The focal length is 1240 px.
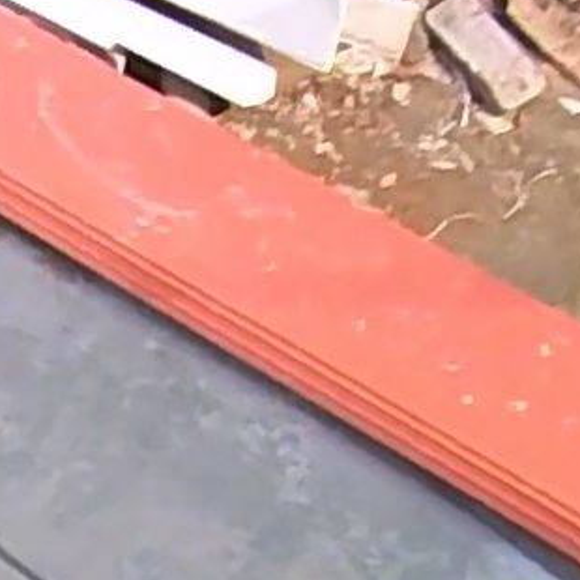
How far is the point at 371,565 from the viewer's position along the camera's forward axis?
4.430 feet

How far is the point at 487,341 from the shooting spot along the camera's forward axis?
134.2cm

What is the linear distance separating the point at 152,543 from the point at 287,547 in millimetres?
150

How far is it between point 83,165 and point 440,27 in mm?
562

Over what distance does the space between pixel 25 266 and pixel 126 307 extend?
0.510 ft

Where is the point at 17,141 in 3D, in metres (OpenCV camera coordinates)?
(-0.328, -0.179, 1.516)

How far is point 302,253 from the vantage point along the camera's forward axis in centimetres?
141.3

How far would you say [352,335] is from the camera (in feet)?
4.51

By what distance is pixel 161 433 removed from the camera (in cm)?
146.7

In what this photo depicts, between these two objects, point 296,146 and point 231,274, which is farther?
point 296,146

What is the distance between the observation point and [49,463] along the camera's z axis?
1.45m

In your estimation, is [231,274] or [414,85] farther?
[414,85]

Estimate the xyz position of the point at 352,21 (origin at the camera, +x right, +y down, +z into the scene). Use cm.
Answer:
(8.7, -37.3, 173.0)

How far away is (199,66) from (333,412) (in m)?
0.50

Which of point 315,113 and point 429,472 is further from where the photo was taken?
point 315,113

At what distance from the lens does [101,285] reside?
1.53m

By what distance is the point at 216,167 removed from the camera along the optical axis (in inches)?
59.55

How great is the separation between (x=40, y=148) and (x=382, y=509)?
59.5 cm

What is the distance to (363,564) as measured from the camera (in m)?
1.35

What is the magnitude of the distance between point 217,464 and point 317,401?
0.15 m

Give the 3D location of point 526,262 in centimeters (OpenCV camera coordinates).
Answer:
(31.1, -3.6, 162.0)
